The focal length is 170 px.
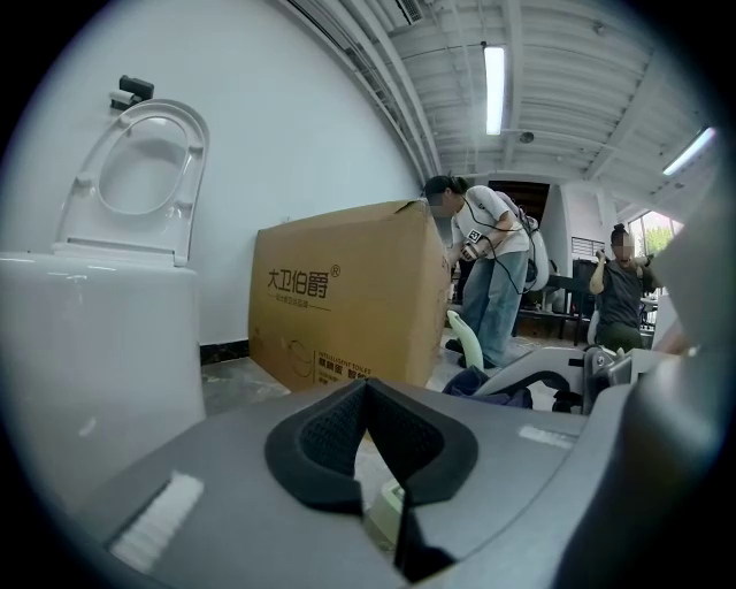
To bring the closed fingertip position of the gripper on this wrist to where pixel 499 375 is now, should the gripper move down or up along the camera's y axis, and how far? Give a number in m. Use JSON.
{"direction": "down", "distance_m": 0.023}

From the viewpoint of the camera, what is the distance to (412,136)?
5.969 ft

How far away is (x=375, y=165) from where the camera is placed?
158.8 centimetres

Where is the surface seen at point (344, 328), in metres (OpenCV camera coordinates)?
(-0.063, 0.092, 0.452)

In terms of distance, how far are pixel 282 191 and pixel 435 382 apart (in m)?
1.28

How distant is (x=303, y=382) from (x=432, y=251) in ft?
1.90

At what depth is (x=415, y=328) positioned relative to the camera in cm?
37.7

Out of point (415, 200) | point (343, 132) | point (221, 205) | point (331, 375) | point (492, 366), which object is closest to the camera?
point (415, 200)

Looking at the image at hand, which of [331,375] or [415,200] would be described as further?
[331,375]

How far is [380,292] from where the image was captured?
0.41 metres

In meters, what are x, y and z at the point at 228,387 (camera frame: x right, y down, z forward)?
(-0.527, 0.353, 0.503)

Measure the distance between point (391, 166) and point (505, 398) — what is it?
8.094ft

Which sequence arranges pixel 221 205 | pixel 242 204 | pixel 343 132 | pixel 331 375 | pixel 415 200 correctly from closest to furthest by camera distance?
pixel 415 200, pixel 331 375, pixel 221 205, pixel 242 204, pixel 343 132

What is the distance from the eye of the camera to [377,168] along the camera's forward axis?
5.345ft

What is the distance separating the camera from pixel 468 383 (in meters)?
0.16

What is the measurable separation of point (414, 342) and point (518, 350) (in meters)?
1.66

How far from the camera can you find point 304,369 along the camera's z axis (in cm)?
53.6

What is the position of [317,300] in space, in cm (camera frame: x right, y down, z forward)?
(-14.8, 2.1, 49.8)

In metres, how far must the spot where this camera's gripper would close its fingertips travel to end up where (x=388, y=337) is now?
0.29

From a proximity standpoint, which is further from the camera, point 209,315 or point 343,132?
point 343,132

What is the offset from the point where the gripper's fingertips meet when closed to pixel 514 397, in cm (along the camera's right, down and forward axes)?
(12.0, 3.8, 0.1)

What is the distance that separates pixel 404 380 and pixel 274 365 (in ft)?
1.78

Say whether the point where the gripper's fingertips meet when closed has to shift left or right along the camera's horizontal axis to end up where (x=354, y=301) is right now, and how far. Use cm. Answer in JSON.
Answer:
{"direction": "left", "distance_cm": 4.2}

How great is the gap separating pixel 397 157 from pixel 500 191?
228.0 cm

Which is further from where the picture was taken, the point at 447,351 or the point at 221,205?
the point at 447,351

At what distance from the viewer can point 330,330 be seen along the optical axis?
1.561 feet

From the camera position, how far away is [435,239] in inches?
16.32
